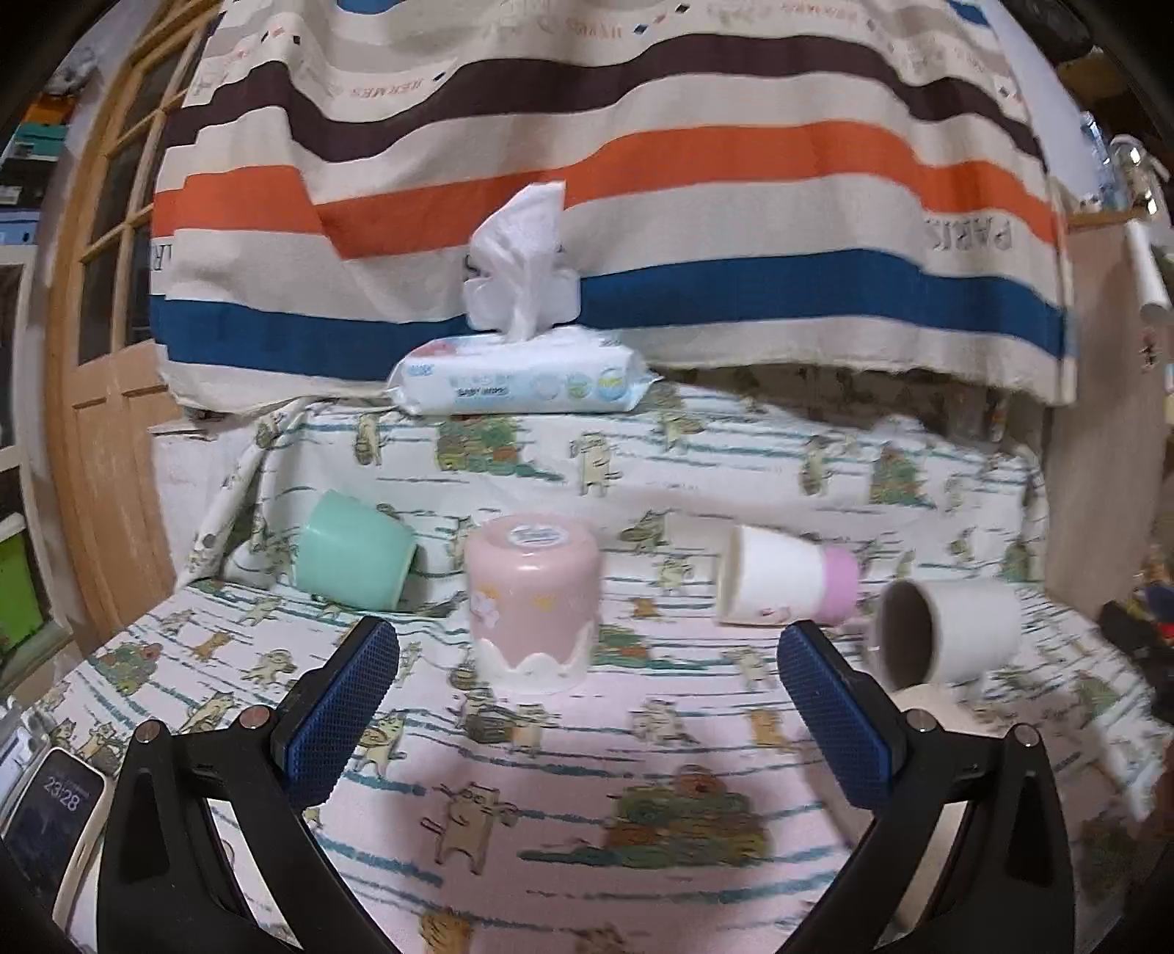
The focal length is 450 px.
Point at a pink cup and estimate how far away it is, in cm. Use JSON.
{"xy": [532, 564], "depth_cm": 24.1}
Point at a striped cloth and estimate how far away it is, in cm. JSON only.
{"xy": [817, 183], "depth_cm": 31.0}
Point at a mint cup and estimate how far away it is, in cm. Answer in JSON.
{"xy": [356, 551], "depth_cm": 32.3}
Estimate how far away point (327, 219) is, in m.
0.313
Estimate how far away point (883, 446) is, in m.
0.369
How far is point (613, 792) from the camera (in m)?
0.184
